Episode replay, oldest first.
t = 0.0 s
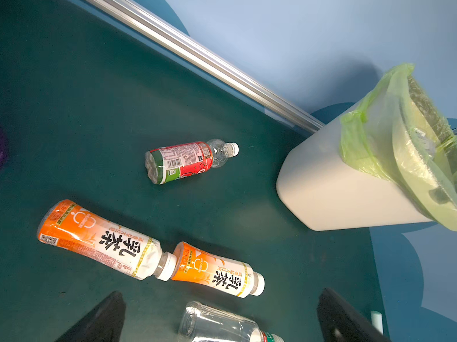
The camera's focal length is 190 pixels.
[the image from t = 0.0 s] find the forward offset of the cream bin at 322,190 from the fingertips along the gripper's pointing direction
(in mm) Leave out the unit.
301

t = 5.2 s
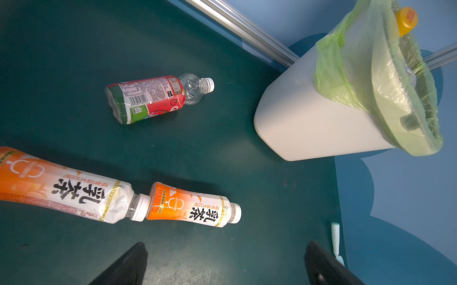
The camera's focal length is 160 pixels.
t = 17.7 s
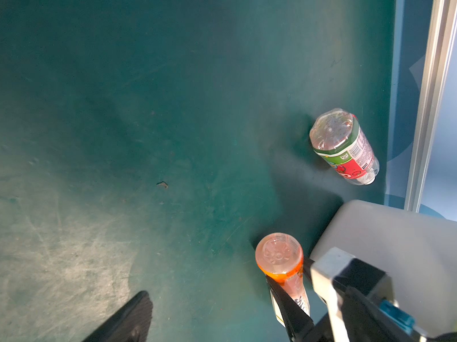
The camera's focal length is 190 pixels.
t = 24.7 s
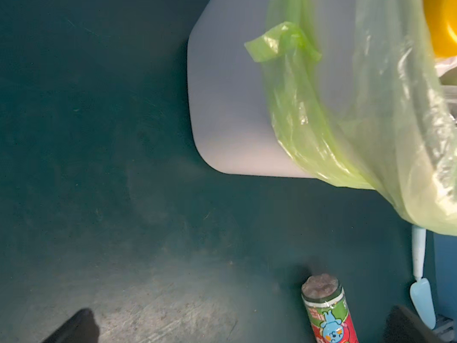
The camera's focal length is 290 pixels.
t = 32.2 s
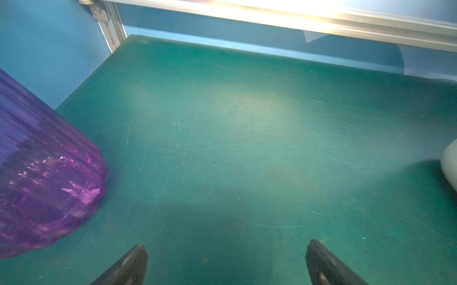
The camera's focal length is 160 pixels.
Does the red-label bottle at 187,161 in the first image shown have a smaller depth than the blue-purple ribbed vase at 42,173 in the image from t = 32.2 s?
no

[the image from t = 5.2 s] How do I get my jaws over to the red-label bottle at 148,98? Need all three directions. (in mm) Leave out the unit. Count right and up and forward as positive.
(-127, +46, +220)

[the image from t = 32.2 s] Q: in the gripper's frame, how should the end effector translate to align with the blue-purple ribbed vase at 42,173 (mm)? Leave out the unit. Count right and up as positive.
(-130, +26)

